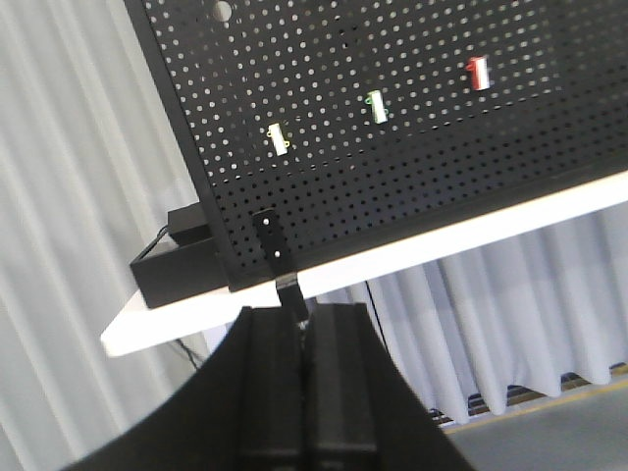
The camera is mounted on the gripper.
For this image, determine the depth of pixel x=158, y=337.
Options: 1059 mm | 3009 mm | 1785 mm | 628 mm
628 mm
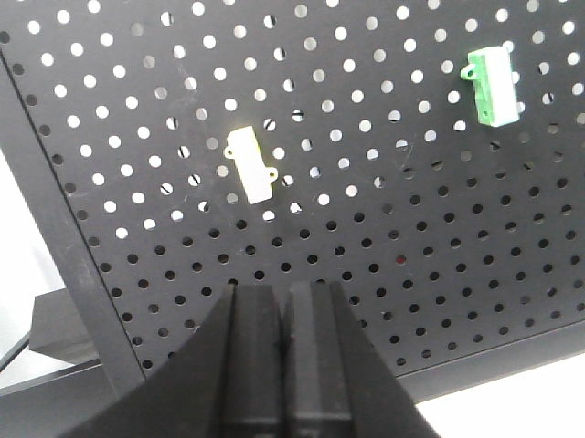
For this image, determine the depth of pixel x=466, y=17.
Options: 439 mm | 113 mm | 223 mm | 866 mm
223 mm
